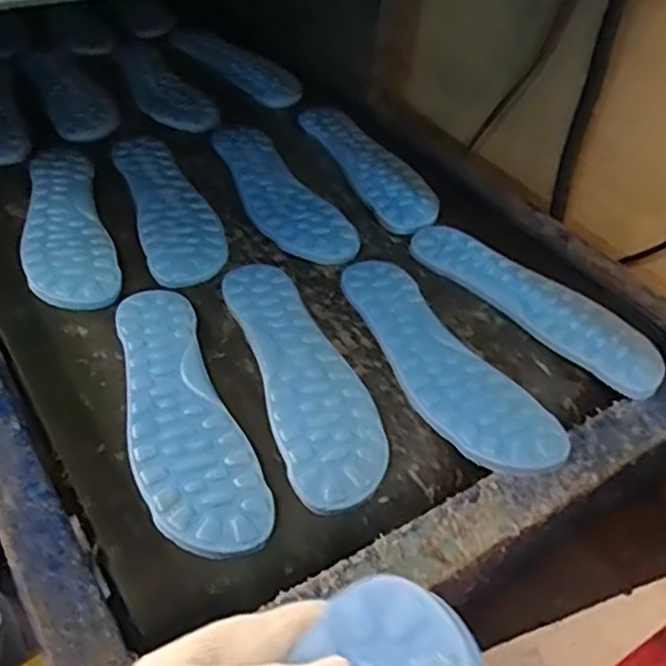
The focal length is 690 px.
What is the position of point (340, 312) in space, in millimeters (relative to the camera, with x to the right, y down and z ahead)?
(6, -18, 619)

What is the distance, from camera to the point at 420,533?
0.458m

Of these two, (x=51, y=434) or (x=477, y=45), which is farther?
(x=477, y=45)

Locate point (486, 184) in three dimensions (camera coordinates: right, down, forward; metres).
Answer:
(0.166, -0.161, 0.770)

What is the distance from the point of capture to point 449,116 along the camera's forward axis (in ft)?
2.712

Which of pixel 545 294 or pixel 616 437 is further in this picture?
pixel 545 294

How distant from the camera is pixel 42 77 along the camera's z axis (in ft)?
2.589

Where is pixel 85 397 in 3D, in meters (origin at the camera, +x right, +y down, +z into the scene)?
(-0.185, 0.049, 0.506)

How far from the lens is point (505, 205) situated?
74.6 centimetres

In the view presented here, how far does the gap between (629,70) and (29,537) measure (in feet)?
2.053

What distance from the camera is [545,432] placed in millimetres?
514

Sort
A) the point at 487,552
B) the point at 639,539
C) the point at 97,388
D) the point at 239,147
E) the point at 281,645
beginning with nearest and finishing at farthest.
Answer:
the point at 281,645, the point at 487,552, the point at 97,388, the point at 639,539, the point at 239,147

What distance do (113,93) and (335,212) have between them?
1.110 feet

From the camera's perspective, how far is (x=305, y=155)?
0.789 m

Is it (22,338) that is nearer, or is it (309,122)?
(22,338)

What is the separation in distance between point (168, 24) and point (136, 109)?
0.481 ft

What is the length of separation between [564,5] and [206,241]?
0.403 metres

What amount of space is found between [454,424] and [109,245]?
351mm

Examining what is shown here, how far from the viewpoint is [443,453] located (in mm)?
523

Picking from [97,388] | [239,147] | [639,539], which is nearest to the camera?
[97,388]

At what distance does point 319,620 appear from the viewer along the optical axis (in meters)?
0.275

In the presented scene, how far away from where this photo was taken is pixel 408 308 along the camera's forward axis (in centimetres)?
60.5

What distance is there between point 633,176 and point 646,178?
0.044ft
